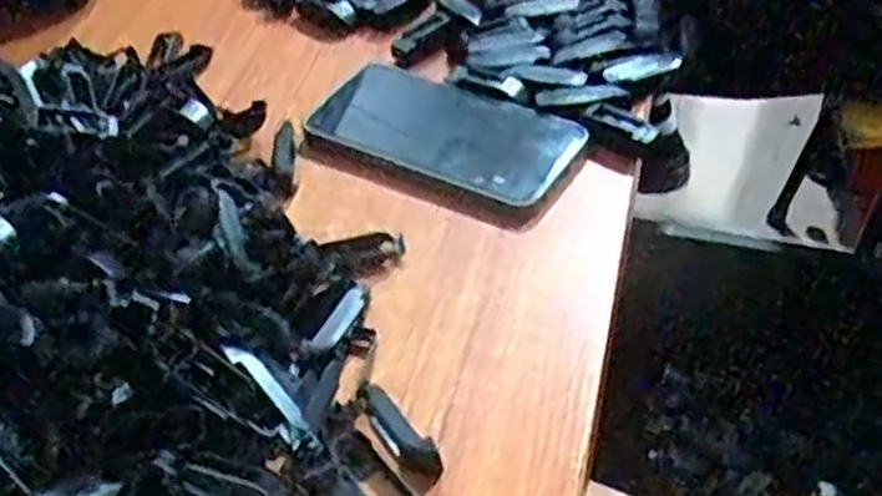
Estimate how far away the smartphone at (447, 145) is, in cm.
54.7
